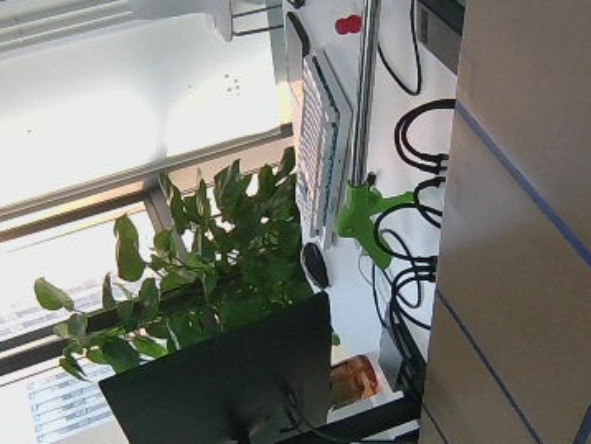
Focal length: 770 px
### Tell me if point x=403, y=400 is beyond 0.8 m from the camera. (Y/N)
Y

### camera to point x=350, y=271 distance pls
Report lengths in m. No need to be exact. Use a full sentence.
The camera's distance to point x=350, y=271 comes out to 1.4 m.

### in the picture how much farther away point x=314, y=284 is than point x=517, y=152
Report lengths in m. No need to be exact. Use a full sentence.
The distance from the camera to point x=314, y=284 exceeds that to point x=517, y=152 by 1.1 m.

